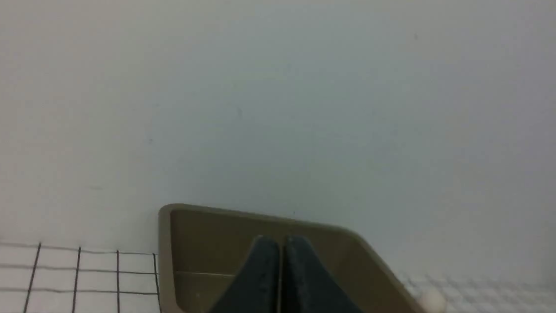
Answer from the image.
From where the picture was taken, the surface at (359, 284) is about 633 mm away.
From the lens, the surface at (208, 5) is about 521 mm away.
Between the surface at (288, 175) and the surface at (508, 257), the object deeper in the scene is the surface at (508, 257).
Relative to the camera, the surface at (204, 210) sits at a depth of 593 mm.
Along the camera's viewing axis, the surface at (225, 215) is 601 mm out.
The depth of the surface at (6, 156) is 525 mm.
